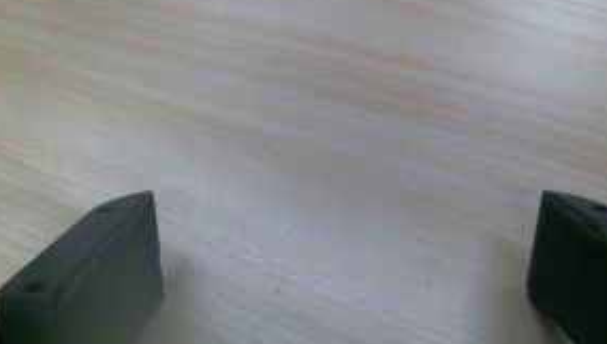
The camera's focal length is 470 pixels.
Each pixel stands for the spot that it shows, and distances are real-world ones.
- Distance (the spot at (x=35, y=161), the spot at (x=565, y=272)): 12.9 centimeters.
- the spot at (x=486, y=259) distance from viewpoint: 11.1 centimeters.
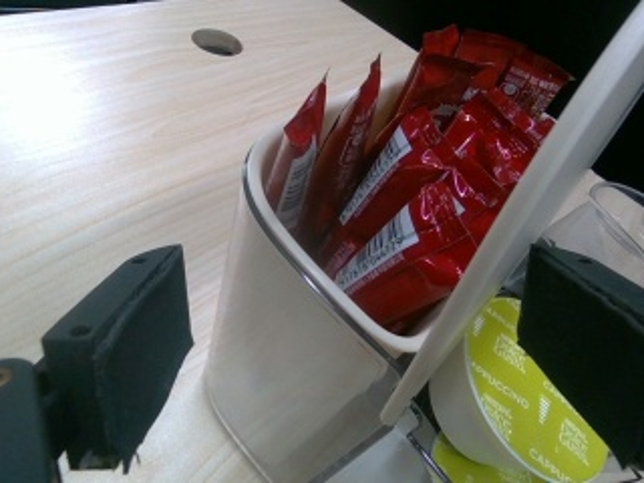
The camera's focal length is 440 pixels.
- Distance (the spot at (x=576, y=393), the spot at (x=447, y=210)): 5.0 centimeters.
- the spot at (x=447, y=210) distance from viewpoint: 10.7 centimeters.
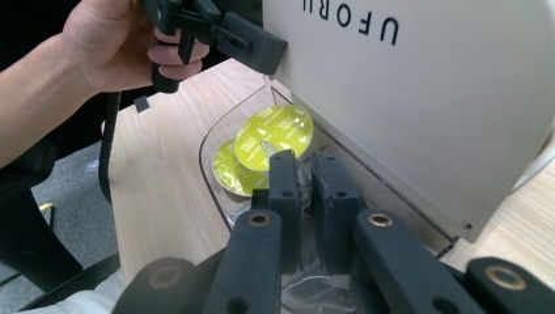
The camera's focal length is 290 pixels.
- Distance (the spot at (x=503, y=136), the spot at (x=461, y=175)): 2.1 centimeters.
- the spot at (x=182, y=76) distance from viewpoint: 24.8 centimeters.
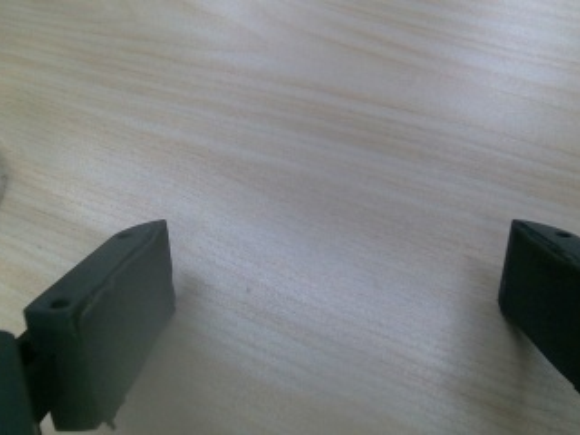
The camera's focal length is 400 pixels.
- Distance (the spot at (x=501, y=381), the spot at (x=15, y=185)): 15.3 centimeters.
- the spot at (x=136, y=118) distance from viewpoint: 14.0 centimeters.
